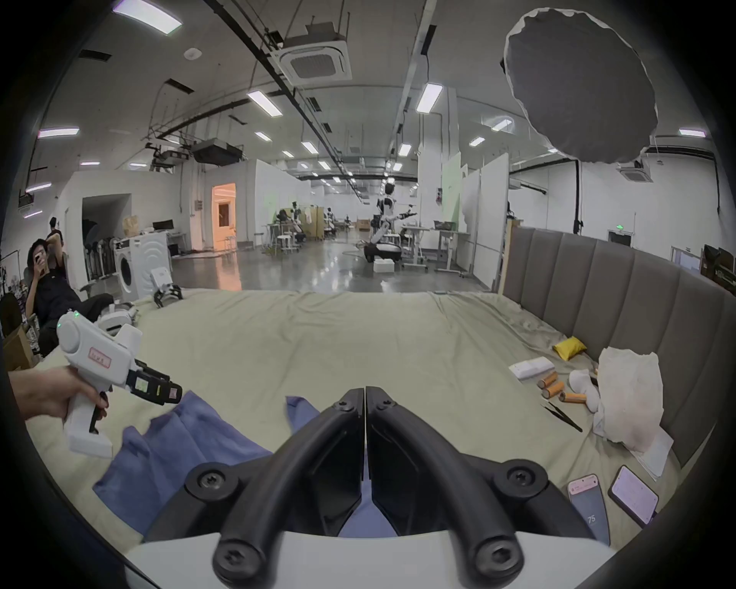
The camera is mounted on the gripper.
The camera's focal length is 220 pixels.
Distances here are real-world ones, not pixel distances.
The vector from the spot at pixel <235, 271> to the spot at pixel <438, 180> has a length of 5.3 m.
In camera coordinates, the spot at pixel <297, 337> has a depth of 0.6 m.
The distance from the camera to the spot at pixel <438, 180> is 5.1 m.
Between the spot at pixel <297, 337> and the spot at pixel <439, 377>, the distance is 0.4 m.
